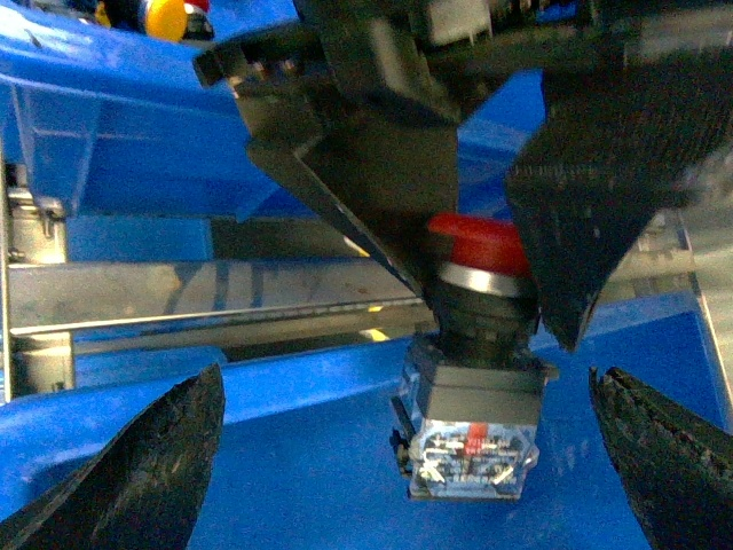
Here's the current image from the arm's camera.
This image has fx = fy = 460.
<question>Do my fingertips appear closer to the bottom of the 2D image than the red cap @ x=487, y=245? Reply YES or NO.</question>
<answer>YES</answer>
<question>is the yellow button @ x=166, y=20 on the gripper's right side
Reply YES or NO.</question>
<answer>NO</answer>
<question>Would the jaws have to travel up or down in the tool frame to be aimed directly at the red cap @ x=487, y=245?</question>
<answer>up</answer>
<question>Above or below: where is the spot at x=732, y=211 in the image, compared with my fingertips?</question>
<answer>above</answer>
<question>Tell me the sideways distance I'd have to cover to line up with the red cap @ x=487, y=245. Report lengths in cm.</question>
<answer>2.2 cm right</answer>
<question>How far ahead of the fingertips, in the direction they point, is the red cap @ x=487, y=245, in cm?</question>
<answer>approx. 2.7 cm</answer>
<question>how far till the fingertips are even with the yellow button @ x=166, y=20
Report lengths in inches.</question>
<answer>approx. 10.1 in</answer>
